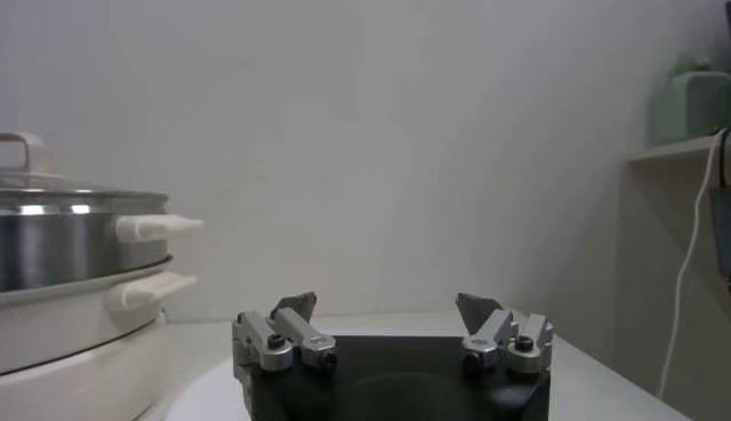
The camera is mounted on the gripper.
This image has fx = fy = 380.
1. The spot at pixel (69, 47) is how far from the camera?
66 centimeters
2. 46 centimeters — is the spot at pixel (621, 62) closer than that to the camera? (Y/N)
N
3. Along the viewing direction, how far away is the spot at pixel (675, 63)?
72 centimeters
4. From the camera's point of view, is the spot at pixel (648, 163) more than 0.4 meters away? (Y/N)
Y
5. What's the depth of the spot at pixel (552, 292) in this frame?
71 centimeters
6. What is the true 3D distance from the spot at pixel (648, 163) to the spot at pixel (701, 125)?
10 centimeters
